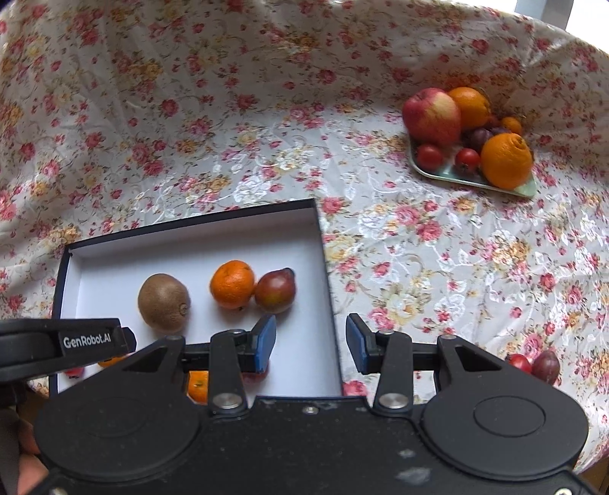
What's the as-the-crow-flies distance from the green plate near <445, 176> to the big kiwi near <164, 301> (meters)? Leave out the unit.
0.328
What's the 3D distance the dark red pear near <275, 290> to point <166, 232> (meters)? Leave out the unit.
0.135
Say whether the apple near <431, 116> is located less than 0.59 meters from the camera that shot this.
yes
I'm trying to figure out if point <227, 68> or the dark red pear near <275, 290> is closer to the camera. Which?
dark red pear near <275, 290>
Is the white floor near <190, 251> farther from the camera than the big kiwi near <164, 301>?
yes
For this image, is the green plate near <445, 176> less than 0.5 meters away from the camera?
yes
